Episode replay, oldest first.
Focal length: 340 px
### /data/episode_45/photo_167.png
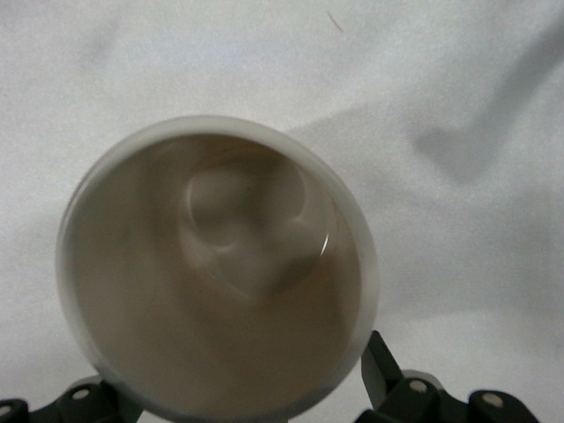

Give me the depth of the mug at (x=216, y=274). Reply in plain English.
The mug at (x=216, y=274) appears at a camera distance of 0.177 m.
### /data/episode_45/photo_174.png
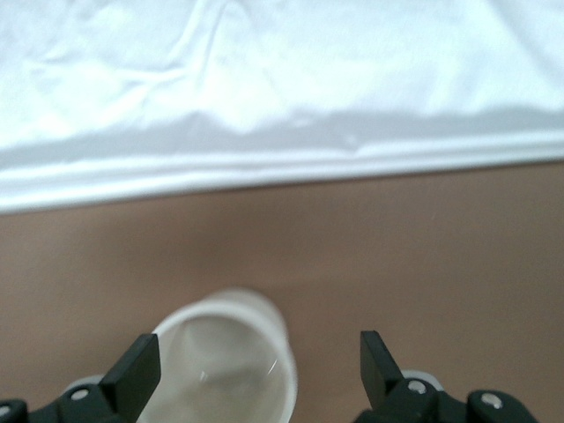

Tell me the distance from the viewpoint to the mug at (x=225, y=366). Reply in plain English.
The mug at (x=225, y=366) appears at a camera distance of 0.276 m.
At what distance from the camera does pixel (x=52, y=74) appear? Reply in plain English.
The depth of pixel (x=52, y=74) is 0.291 m.
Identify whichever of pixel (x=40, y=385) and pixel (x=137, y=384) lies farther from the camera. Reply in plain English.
Of pixel (x=40, y=385) and pixel (x=137, y=384), the one farther from the camera is pixel (x=40, y=385).
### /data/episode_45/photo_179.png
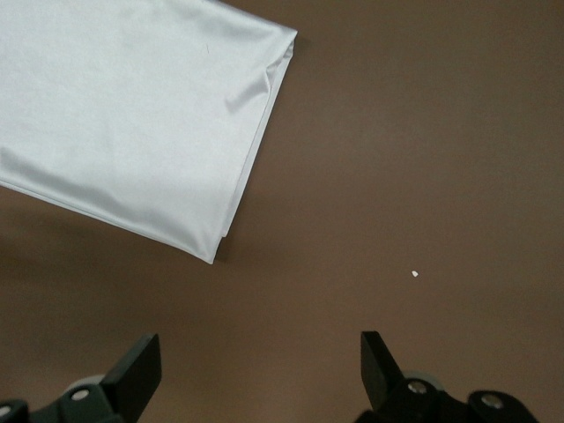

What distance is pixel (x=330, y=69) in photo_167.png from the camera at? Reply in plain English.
The camera's distance to pixel (x=330, y=69) in photo_167.png comes out to 0.158 m.
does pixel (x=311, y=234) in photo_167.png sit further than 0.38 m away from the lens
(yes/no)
No.
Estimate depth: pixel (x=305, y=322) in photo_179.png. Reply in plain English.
The scene depth at pixel (x=305, y=322) in photo_179.png is 0.531 m.
